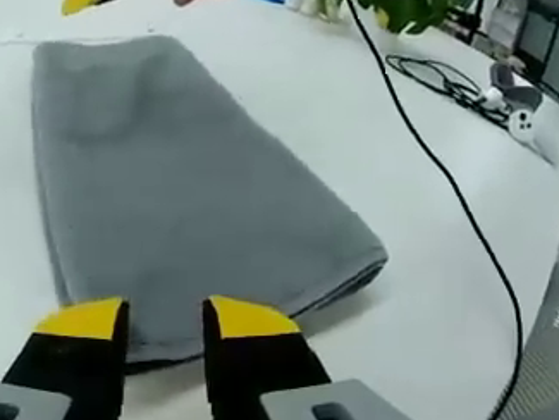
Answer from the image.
Prompt: As seen in the photo, which lies farther from the camera: pixel [348, 102] or pixel [178, 71]?
Response: The farther one is pixel [348, 102].

Prompt: Under 13 cm from the camera, pixel [325, 264]?
Response: no

Prompt: For this image, is the camera closer to pixel [86, 116] or not, when compared with pixel [375, 345]?
Response: no

